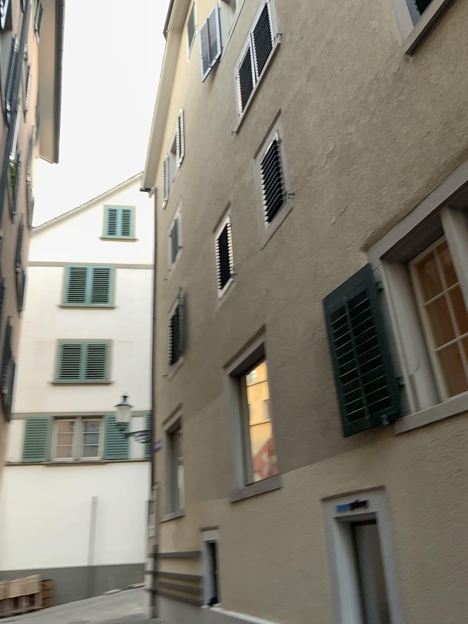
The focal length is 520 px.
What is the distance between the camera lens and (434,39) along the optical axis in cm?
412

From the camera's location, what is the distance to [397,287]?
4.50 m

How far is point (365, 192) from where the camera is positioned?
4758 mm

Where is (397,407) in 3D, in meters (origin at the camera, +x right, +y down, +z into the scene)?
(1.28, 0.76, 4.12)

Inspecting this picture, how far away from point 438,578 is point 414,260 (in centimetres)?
255

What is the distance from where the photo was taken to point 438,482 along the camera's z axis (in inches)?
142

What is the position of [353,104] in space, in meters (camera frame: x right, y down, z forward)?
(1.11, -1.93, 4.91)

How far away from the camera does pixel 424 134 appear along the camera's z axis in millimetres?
4109

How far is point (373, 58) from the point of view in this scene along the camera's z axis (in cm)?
467

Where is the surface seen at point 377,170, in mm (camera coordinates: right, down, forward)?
(1261, -1233, 4621)

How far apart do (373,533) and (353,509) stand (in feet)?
0.99

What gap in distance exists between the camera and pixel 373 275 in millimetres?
4582

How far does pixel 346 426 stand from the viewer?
4.67 meters

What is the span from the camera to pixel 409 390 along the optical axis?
414 cm
